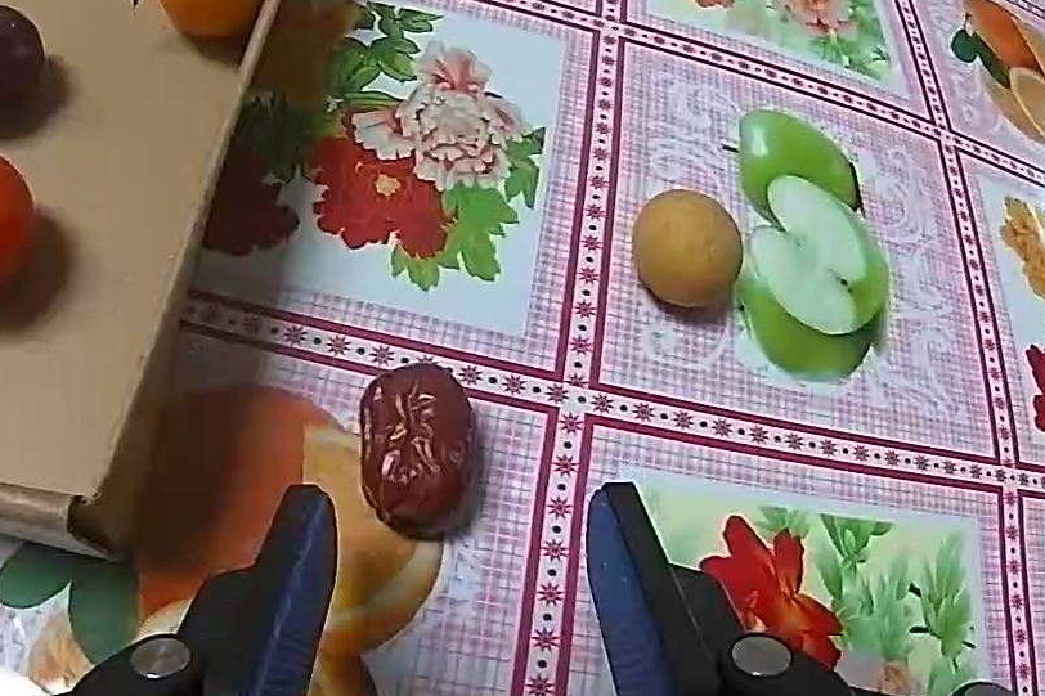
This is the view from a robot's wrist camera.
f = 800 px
If the photo were cut vertically halfway between the tan round fruit at <687, 238> and the wrinkled red date, would the tan round fruit at <687, 238> be on the left or right piece?
=> right
Is it true that the tan round fruit at <687, 238> is anywhere but the left half of the image?
=> yes
